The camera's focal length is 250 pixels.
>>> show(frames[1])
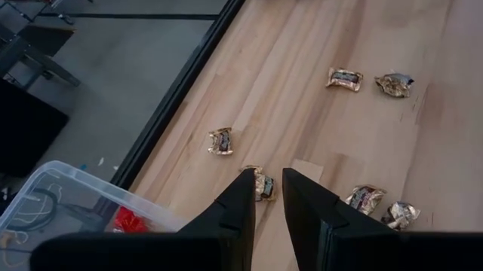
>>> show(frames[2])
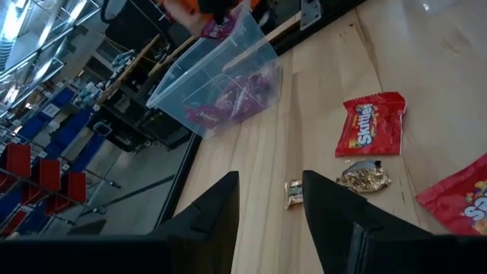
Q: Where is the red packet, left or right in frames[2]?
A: right
